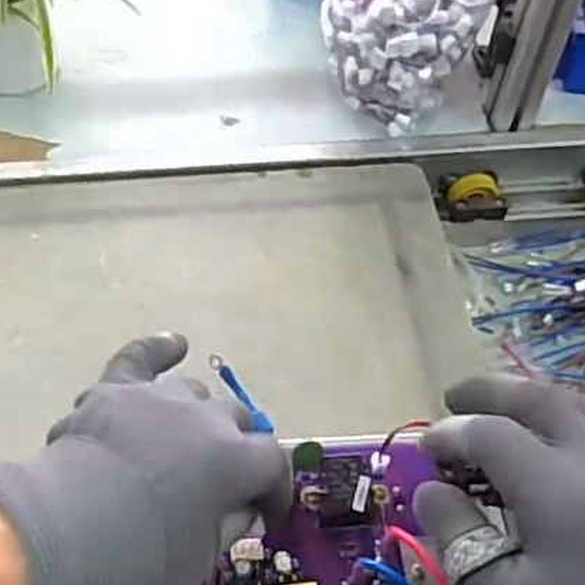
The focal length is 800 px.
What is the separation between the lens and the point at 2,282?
2.124ft

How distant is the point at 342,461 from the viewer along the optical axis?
0.396 m

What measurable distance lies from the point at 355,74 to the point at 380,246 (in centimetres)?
17.0

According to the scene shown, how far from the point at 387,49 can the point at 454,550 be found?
1.673 ft

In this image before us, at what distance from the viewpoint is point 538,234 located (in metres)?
0.787

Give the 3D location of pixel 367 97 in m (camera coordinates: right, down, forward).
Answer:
(0.070, -0.184, 0.767)

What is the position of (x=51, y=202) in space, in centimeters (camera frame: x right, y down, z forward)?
(-21.5, -7.9, 70.2)

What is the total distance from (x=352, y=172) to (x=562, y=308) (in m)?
0.228

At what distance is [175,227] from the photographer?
69.9 cm

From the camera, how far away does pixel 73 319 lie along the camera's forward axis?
625mm

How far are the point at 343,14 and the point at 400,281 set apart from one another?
25.6 centimetres

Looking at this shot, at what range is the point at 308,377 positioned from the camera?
0.615 metres

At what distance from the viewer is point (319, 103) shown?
798 millimetres

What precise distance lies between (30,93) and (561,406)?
0.635m

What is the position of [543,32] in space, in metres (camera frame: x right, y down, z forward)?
(0.213, -0.223, 0.707)

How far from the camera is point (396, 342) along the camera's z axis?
2.090 ft

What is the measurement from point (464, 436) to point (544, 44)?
50.3 centimetres

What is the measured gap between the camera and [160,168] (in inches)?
29.39
